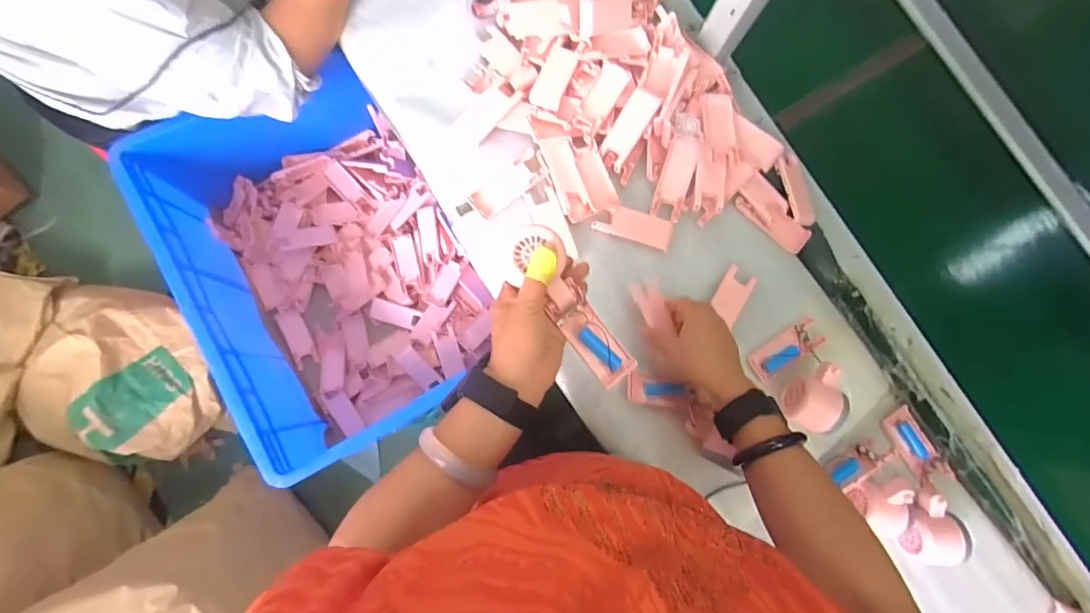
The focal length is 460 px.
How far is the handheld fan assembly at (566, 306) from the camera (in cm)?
42.8
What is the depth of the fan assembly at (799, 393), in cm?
55.7
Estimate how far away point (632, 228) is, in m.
0.591
